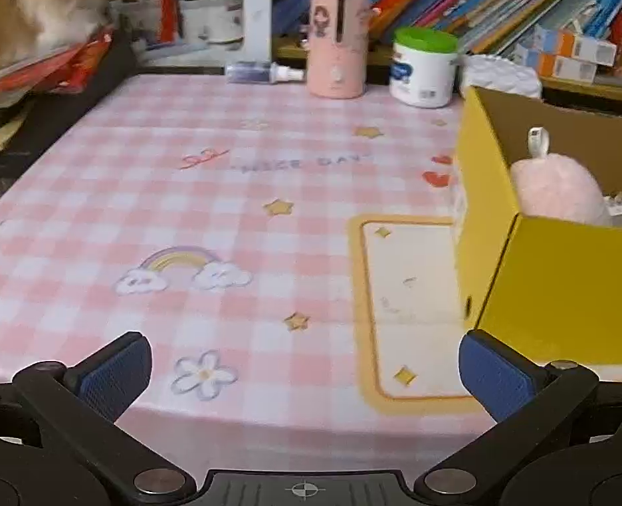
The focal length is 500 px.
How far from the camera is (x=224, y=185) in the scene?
0.476m

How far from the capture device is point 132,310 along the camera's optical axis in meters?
0.341

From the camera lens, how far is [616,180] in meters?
0.435

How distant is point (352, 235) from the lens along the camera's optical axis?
0.424 meters

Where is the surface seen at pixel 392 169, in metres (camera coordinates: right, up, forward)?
(0.086, 0.087, 0.518)

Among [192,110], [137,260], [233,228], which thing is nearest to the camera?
[137,260]

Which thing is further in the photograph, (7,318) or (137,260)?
(137,260)

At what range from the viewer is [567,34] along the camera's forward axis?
68.5cm

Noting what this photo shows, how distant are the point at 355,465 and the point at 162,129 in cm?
44.9

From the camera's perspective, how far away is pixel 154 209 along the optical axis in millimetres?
440

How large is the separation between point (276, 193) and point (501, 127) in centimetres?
22.1

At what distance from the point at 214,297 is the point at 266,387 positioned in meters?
0.088

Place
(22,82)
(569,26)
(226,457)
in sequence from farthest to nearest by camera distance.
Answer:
(569,26) > (22,82) > (226,457)

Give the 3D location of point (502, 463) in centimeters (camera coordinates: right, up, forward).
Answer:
(2.8, -3.2, 6.6)

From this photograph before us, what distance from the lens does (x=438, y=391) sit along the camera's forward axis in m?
0.299

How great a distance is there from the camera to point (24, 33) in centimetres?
58.6

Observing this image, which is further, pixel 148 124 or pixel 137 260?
pixel 148 124

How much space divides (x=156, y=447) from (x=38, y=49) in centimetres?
60.0

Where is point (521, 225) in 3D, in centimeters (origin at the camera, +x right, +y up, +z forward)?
(11.3, 1.4, 25.1)

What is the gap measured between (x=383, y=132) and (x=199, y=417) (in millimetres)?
426

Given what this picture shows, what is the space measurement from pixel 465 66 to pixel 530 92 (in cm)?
10.4

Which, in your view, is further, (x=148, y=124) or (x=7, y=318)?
(x=148, y=124)

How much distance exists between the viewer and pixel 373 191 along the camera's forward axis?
1.584ft
